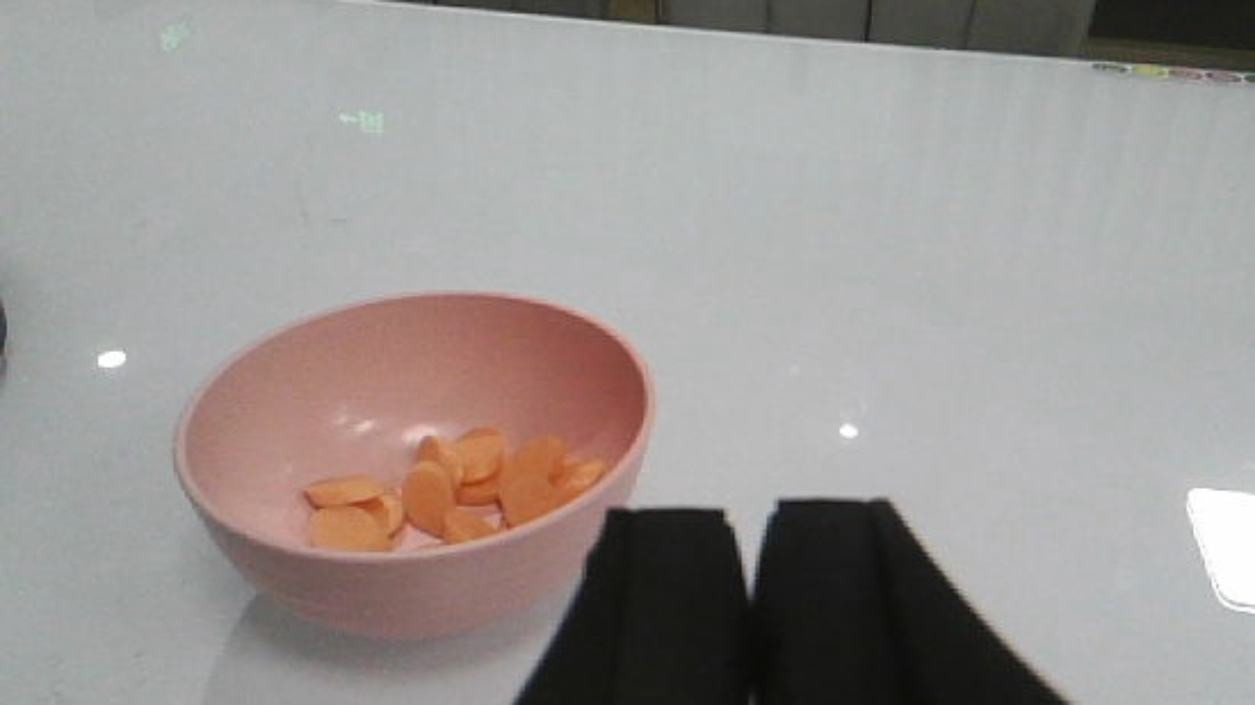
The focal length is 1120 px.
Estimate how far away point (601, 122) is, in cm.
71.0
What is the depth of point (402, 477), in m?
0.38
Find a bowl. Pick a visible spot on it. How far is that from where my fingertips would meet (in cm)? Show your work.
Where the fingertips would meet: at (752, 590), depth: about 11.7 cm
Bowl: at (343, 389), depth: about 37.7 cm
Forward = object depth - fingertip depth = 37.7 - 11.7 = 26.0 cm
Right of the fingertips: about -13.0 cm
Down from the fingertips: about 0.4 cm
Straight-line distance = sqrt(forward^2 + right^2 + down^2) = sqrt(26.0^2 + (-13.0)^2 + 0.4^2) = 29.1 cm
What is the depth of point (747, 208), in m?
0.61
